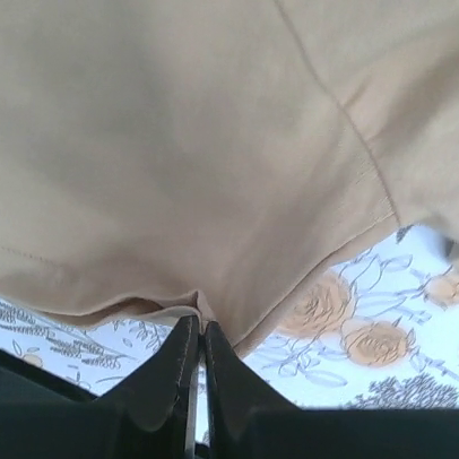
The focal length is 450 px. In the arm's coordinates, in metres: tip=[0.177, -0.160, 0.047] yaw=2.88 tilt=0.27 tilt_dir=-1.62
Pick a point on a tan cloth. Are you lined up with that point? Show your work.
Tan cloth: at (96, 161)
Spot straight below the gripper: (204, 266)
Offset right in the picture ≈ -0.038 m
Offset up in the picture ≈ 0.043 m
Picture right, in the arm's axes = (cos(yaw), sin(yaw)) = (cos(2.88), sin(2.88)) = (-0.966, 0.259)
Picture up, in the arm's axes = (-sin(yaw), cos(yaw)) = (-0.259, -0.966)
Move = offset right × picture right + offset up × picture up = -0.038 × (-0.966, 0.259) + 0.043 × (-0.259, -0.966) = (0.026, -0.051) m
Goal = tip + move = (0.177, -0.160) + (0.026, -0.051) = (0.203, -0.211) m
Length of the move = √(0.026² + (-0.051)²) = 0.057 m
Lined up (within 0.02 m)? 0.057 ≥ 0.02, so no
